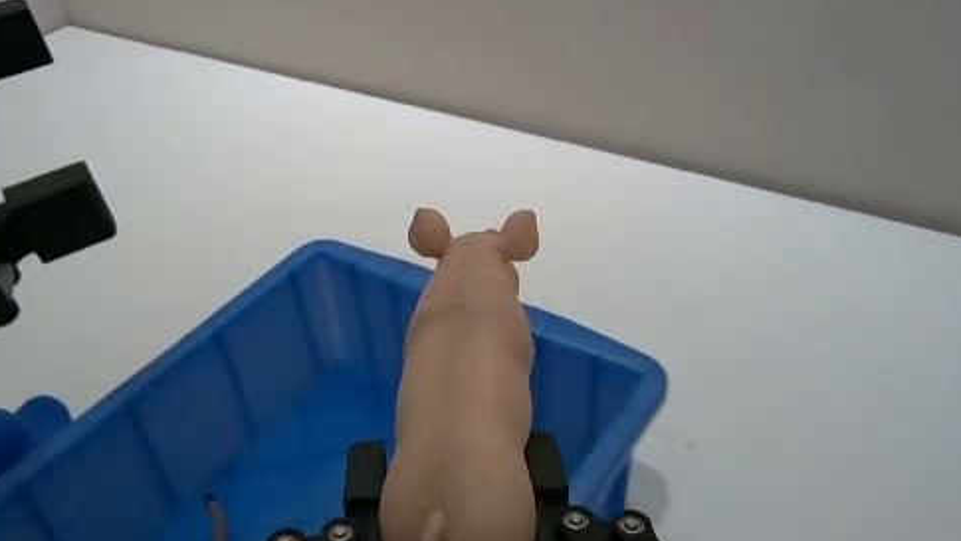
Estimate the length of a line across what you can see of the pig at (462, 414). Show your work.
Physical size ~ 2.7 cm
Opposite edges: (396, 414), (529, 416)
Size in pixels = sqrt((529 - 396)**2 + (416 - 414)**2) = 133 px
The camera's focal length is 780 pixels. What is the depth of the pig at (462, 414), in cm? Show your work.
Depth = focal length * physical size / size in pixels = 780 * 2.7 / 133 = 15.8 cm
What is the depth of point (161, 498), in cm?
32.4
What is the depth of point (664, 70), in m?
0.49
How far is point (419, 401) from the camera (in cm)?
16.1
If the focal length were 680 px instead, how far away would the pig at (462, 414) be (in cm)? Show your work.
Depth = focal length * physical size / size in pixels = 680 * 2.7 / 133 = 13.8 cm
